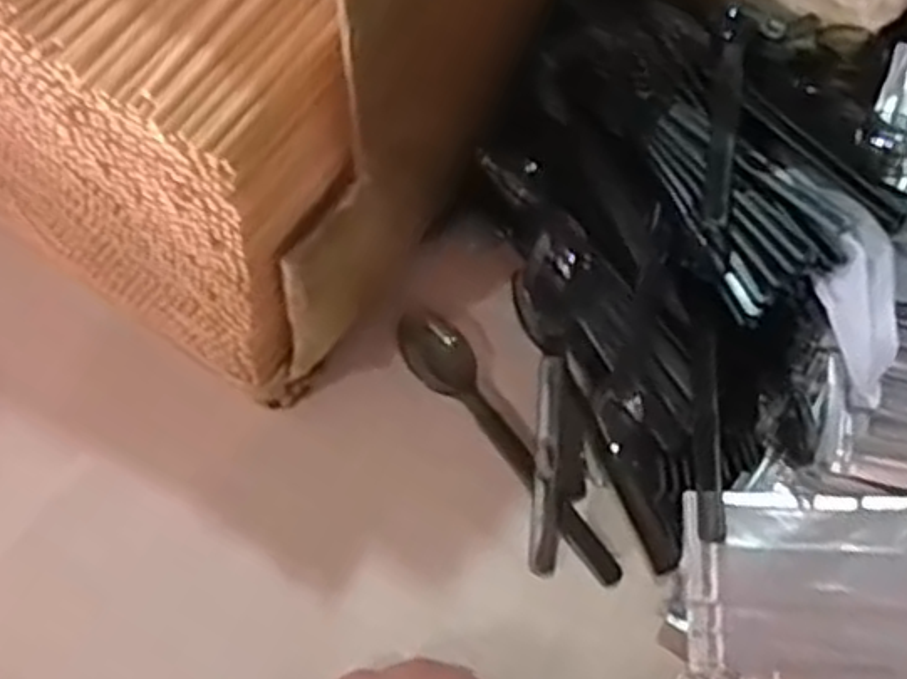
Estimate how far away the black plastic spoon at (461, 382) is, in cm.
53.0
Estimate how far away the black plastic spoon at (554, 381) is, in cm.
51.3
